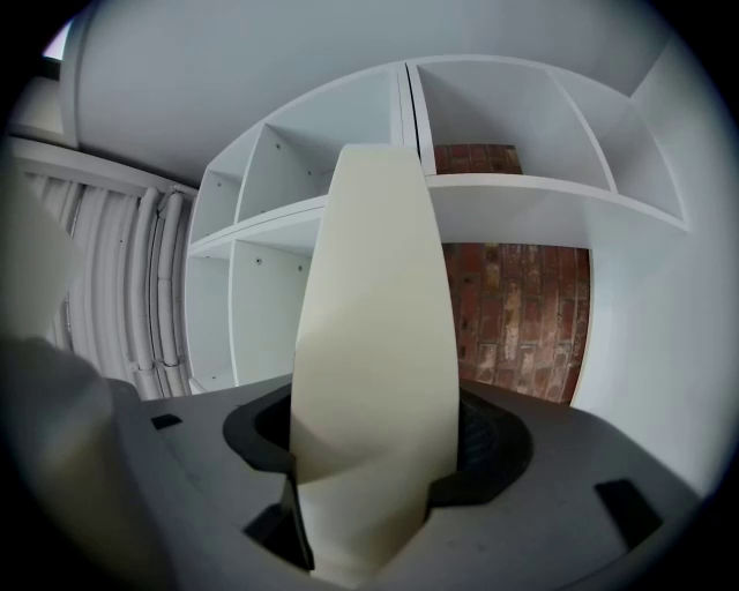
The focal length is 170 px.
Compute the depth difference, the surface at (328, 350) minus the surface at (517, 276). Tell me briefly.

Just about -0.303 meters.

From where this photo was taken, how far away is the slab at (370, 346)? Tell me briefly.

0.081 meters.

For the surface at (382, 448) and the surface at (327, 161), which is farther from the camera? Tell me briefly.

the surface at (327, 161)

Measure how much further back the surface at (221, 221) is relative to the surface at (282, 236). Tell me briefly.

It's 0.178 meters deeper.

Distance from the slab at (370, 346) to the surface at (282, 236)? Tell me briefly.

approx 0.278 meters

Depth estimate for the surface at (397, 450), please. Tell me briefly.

0.062 meters from the camera.

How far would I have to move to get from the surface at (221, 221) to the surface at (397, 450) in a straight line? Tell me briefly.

I'd say 0.718 meters.

